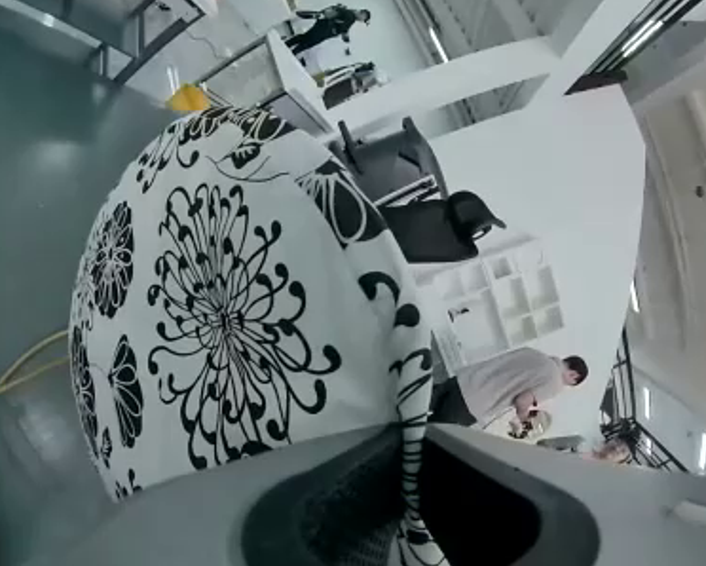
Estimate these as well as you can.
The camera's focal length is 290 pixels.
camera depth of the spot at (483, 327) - 2.589 meters
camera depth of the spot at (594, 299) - 2.299 meters
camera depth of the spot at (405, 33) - 3.871 meters
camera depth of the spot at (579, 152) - 2.188 meters
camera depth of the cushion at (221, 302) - 0.112 meters
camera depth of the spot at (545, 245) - 2.373 meters
